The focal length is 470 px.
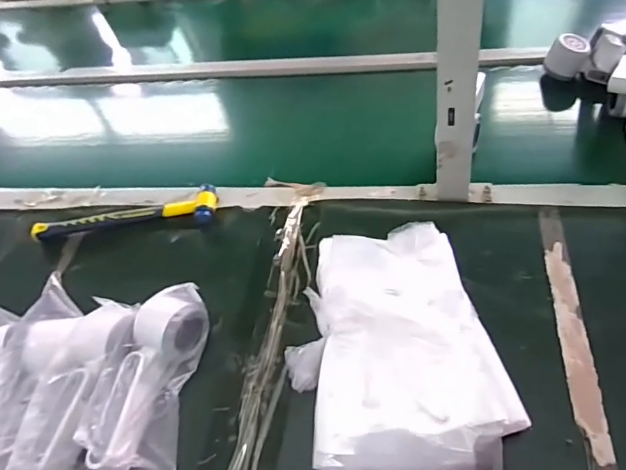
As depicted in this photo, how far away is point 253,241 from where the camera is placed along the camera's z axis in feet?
2.025

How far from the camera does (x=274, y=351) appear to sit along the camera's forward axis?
511 millimetres

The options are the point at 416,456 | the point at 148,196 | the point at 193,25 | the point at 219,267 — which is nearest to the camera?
the point at 416,456

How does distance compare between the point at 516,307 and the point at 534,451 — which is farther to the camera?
the point at 516,307

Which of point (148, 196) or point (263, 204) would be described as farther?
point (148, 196)

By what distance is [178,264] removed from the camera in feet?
2.044

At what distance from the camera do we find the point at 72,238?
68.2cm

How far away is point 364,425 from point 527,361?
18.3 cm

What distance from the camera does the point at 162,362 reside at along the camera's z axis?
49.2 cm

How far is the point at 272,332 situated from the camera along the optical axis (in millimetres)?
525

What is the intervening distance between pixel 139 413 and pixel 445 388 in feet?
0.928

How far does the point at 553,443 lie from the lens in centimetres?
40.2

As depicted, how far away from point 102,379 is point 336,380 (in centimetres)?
21.9

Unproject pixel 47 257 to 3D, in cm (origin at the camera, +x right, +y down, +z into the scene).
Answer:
(-34.9, 2.8, 67.9)

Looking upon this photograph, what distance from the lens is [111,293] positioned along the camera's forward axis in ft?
2.029

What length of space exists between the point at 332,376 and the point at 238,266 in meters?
0.225

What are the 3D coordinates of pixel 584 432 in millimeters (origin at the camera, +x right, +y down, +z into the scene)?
(243, 177, 405)

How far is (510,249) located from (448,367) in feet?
0.650

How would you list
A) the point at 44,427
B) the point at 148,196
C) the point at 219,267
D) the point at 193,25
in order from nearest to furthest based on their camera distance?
the point at 44,427, the point at 219,267, the point at 148,196, the point at 193,25

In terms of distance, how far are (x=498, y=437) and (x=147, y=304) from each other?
1.182ft

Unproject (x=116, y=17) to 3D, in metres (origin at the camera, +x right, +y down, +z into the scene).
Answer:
(-0.490, -0.555, 1.235)

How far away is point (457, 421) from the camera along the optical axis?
1.259 feet
